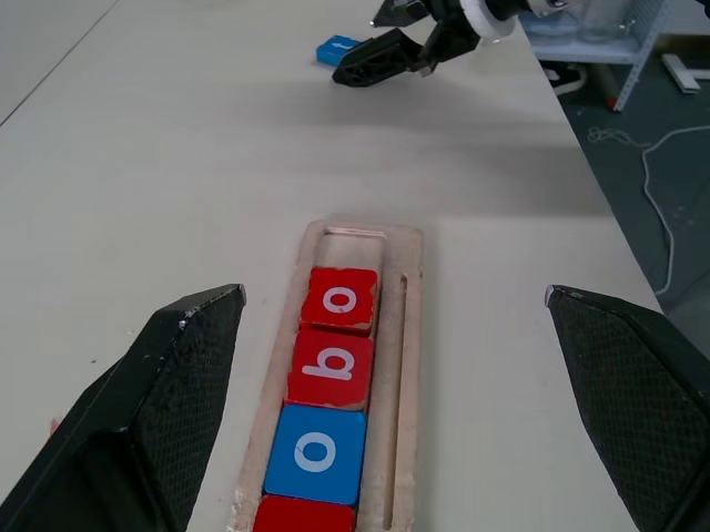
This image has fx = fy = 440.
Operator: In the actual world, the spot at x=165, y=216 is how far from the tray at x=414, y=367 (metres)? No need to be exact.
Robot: Approx. 0.15 m
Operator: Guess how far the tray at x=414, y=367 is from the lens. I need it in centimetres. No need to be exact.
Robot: Approx. 17 cm
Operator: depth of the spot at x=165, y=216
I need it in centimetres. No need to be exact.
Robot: Approx. 23 cm
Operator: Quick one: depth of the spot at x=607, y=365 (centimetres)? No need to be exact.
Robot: Approx. 8 cm
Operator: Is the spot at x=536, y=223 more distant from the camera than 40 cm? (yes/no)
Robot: No
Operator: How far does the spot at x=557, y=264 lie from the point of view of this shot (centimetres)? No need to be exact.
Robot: Approx. 22 cm
